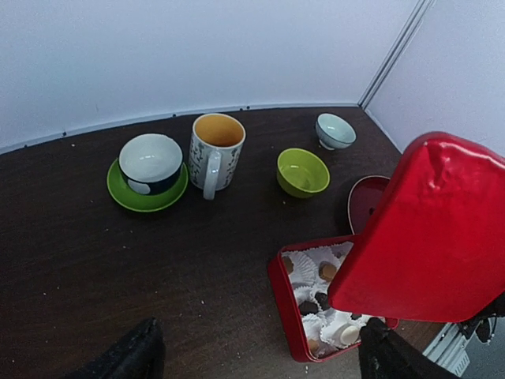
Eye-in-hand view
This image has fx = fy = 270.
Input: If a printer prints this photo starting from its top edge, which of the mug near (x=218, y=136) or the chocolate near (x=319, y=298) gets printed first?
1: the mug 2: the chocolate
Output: 1
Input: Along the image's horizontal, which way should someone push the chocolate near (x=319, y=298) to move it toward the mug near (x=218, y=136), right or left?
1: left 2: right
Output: 1
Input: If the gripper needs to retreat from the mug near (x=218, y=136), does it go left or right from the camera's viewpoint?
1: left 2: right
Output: 2
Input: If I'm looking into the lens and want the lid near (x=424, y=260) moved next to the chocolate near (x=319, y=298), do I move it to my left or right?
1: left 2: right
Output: 2
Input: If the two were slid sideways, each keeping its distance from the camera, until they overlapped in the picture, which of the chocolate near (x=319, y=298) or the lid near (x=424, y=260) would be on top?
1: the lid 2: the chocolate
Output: 1
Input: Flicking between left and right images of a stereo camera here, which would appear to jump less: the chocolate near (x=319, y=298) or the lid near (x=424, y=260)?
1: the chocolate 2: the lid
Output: 1
